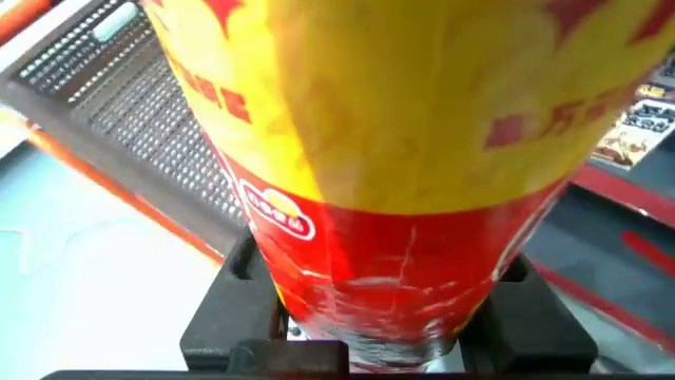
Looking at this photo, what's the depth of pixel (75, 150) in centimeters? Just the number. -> 40.9
